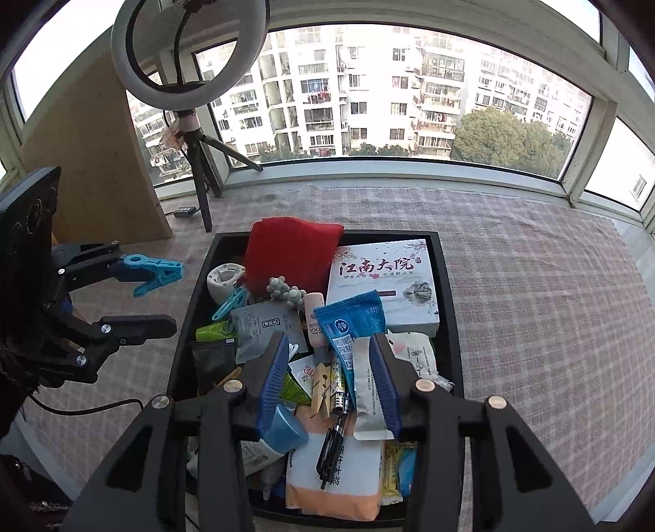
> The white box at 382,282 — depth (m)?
0.27 m or so.
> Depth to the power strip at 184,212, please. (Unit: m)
Somewhere near 0.44 m.
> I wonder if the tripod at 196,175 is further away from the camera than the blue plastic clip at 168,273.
Yes.
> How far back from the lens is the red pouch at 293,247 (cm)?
Roughly 29 cm.
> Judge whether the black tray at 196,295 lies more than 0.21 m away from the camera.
Yes.
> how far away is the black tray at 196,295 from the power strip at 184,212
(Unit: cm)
About 25 cm apart.
